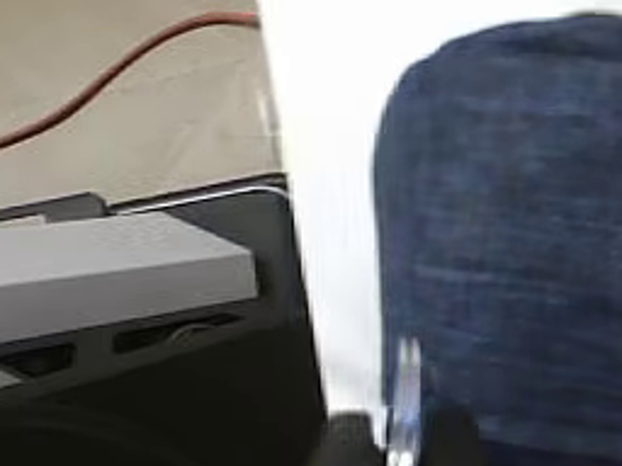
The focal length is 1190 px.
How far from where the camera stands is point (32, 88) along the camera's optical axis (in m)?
1.402

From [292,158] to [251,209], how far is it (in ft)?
2.377

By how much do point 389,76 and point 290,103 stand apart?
0.106 feet

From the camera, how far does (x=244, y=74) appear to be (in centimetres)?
135.0

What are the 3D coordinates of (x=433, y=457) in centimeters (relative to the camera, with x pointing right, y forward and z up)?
(1.1, 10.5, -2.0)

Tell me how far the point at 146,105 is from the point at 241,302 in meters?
0.452

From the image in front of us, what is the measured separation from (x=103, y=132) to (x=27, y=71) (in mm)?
114

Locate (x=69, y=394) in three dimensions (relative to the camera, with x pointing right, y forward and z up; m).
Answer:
(-0.140, 0.706, -0.094)

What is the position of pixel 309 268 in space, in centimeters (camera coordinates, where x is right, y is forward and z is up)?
(0.0, 36.2, -1.1)

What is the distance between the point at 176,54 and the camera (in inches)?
54.15

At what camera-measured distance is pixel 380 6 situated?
365 millimetres

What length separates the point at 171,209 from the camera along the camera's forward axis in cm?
112.9

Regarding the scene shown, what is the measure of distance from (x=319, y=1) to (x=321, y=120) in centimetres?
3.8

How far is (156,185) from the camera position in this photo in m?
1.359

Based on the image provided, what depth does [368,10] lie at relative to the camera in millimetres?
366

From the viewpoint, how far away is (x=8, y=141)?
1406mm

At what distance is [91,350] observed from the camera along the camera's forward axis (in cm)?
81.7

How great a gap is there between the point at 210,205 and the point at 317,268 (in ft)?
2.492
